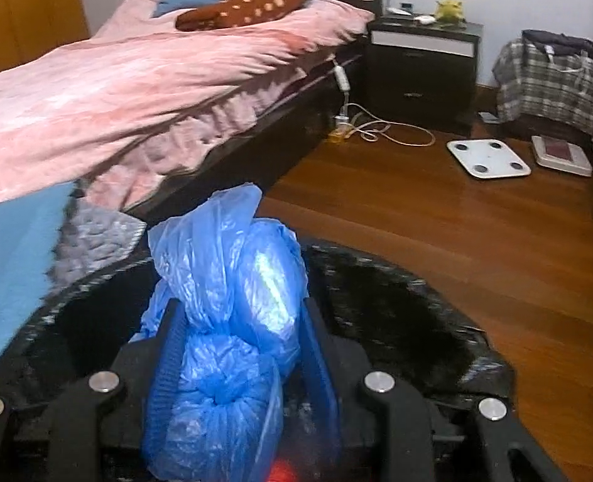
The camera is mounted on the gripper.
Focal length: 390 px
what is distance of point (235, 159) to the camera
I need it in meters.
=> 1.098 meters
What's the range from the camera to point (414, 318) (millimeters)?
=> 280 millimeters
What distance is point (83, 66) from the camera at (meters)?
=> 1.132 meters
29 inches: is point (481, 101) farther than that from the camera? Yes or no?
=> Yes
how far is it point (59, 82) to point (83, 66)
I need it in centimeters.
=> 21.9 centimeters
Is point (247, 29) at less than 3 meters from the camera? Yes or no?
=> Yes
